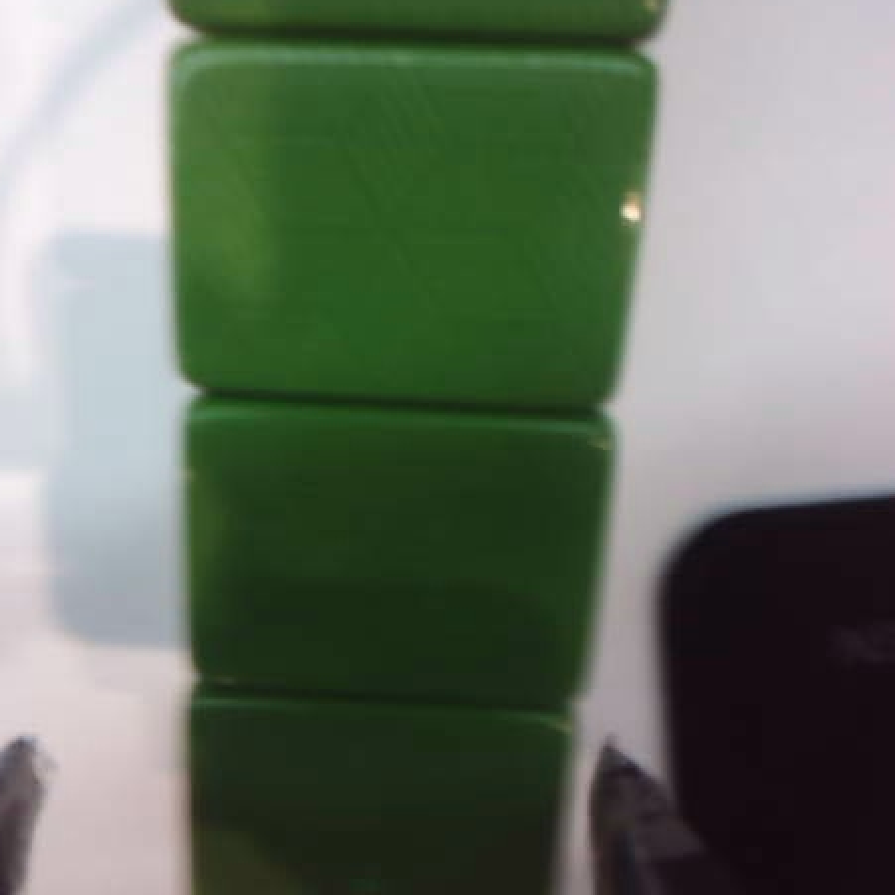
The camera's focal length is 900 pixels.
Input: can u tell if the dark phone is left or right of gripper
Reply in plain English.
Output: Should be right.
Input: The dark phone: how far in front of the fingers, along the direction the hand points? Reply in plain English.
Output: I'd say 0.039 m.
